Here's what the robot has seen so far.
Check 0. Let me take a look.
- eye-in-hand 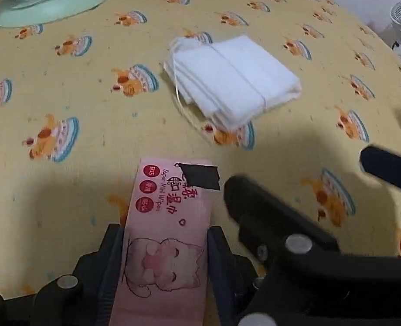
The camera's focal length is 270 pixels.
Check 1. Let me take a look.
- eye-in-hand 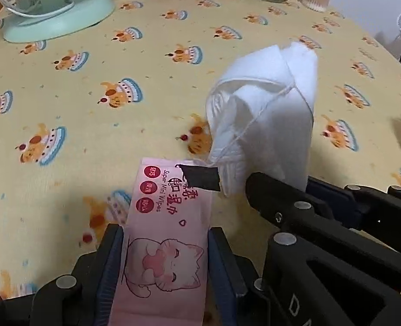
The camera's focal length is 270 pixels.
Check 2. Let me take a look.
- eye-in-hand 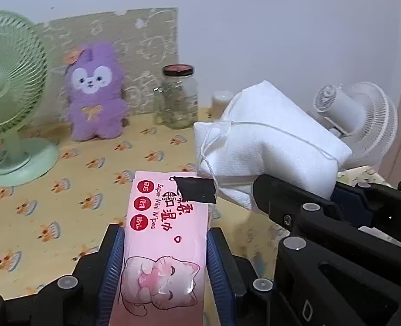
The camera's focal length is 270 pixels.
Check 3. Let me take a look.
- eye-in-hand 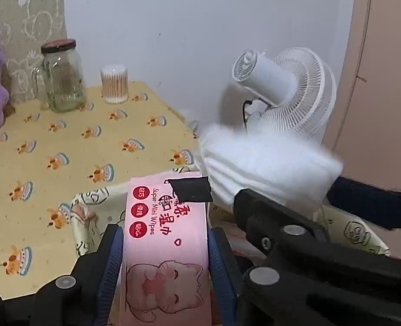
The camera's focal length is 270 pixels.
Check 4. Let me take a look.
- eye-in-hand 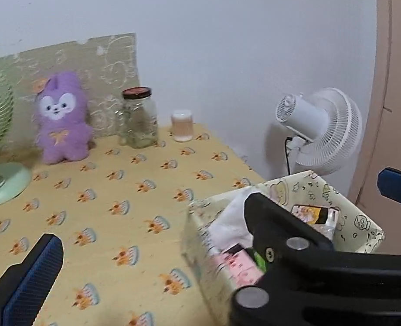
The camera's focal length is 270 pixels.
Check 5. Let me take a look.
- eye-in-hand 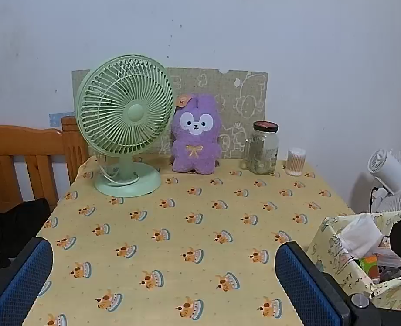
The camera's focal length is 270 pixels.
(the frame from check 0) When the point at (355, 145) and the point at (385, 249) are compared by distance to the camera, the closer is the point at (385, 249).
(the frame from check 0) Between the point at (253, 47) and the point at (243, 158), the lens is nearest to the point at (243, 158).
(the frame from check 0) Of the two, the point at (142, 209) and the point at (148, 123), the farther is the point at (148, 123).
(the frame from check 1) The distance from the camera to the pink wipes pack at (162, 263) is 11.7 centimetres.
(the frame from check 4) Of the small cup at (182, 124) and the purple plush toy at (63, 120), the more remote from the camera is the small cup.
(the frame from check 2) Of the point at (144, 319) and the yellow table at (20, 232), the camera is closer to the point at (144, 319).
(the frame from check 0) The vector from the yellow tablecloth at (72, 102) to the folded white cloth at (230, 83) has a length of 11.1 centimetres.
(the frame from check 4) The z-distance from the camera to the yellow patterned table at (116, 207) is 45.9 centimetres.
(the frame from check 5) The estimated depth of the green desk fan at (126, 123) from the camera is 50.9 centimetres.
